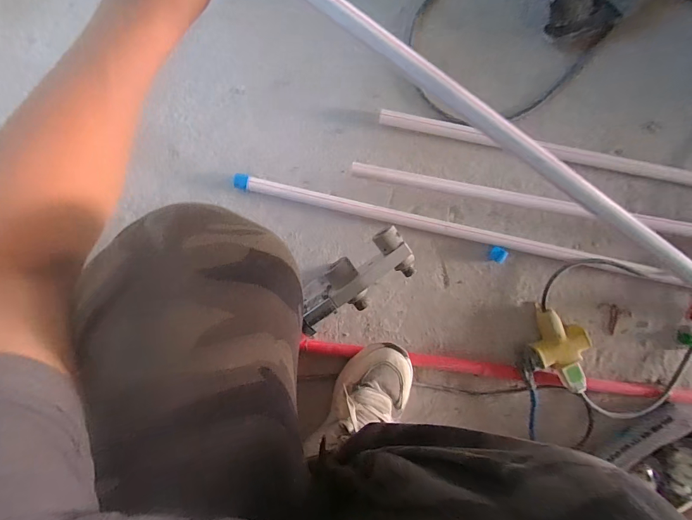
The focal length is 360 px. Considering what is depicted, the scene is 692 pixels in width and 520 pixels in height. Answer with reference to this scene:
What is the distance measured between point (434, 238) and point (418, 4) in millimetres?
338

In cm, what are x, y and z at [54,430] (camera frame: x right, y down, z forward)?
(-13.8, 8.1, 17.0)

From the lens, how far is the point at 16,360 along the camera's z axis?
18.1 cm

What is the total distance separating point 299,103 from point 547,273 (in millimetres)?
466

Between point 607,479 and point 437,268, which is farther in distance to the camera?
point 437,268

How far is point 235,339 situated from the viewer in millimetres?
199

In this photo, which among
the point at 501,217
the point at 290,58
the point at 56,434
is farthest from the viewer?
the point at 501,217

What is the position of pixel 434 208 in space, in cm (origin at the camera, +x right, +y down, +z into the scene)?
(13.9, -8.0, 56.9)

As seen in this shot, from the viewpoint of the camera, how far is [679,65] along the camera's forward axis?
636mm

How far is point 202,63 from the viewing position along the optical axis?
519 mm

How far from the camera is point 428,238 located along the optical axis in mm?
564

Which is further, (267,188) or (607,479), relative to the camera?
(267,188)

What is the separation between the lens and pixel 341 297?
47.6cm

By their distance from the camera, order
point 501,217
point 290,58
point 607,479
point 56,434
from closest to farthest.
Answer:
point 56,434
point 607,479
point 290,58
point 501,217

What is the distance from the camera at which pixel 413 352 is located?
598 millimetres

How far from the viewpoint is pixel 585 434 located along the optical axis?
2.013 feet

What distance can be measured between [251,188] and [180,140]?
126 millimetres

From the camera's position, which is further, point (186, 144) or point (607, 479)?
point (186, 144)

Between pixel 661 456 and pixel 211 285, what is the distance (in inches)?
29.94

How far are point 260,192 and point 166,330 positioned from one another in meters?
0.367

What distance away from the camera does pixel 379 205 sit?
556 millimetres

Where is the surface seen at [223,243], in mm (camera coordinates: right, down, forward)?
(-71, -9, 208)

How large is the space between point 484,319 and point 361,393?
9.36 inches
